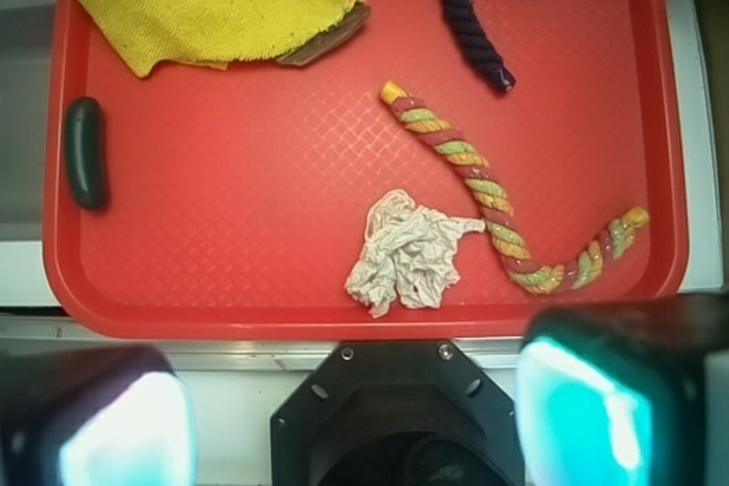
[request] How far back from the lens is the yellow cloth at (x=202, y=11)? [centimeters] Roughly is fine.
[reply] Maybe 27 centimeters.
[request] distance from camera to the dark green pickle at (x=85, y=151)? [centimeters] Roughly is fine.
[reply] It's about 27 centimeters away.
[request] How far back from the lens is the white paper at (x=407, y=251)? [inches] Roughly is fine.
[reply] I'd say 10 inches.
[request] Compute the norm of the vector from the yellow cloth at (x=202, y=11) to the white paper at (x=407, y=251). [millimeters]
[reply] It comes to 185 millimeters.
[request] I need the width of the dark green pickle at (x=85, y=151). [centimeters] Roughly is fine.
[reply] About 2 centimeters.
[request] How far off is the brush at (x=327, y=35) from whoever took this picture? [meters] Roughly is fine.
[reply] It's roughly 0.28 meters from the lens.
